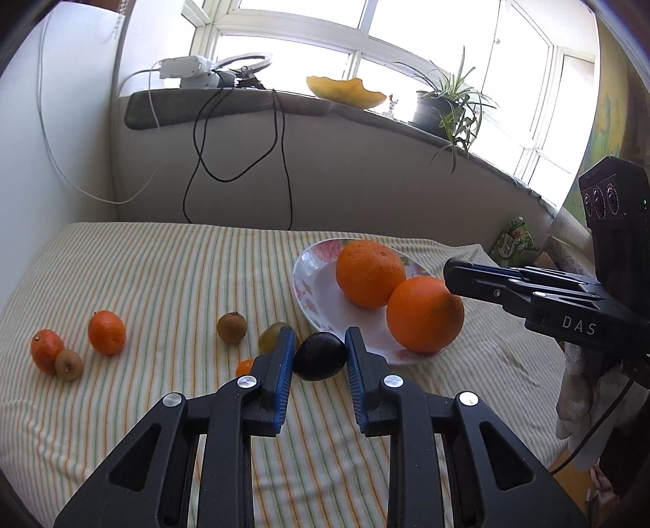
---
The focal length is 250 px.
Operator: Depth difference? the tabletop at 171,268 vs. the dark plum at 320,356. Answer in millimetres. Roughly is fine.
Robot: 140
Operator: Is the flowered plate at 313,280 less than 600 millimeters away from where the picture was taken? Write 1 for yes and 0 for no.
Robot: 1
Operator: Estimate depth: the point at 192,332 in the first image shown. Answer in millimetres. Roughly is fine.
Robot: 193
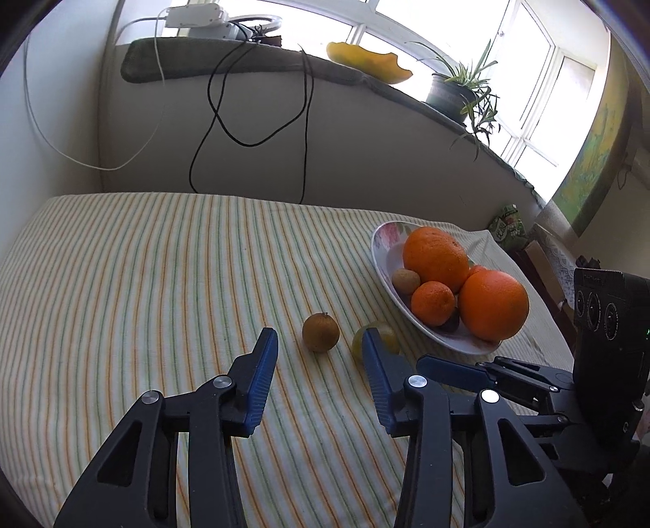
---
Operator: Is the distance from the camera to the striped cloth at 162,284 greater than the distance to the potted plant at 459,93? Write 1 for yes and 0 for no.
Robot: 0
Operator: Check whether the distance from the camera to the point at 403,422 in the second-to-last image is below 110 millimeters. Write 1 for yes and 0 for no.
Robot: 1
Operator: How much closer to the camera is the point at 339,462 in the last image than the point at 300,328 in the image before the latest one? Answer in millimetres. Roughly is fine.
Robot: 114
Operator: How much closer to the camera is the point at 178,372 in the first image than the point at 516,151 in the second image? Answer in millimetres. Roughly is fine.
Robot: 1269
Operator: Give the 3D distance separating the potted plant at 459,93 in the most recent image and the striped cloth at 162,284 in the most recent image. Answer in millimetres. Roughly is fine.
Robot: 658
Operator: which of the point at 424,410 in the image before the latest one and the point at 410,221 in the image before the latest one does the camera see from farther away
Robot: point at 410,221 in the image before the latest one
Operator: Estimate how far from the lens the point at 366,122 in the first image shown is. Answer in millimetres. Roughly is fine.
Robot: 445
